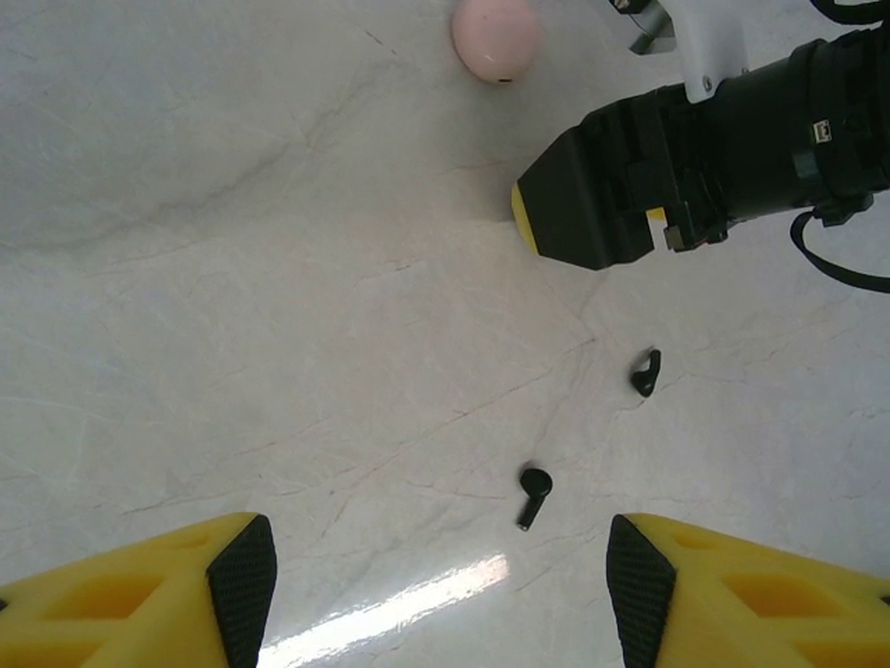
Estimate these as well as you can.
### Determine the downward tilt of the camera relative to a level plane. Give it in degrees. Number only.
62

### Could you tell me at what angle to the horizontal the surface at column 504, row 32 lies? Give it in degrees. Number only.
6

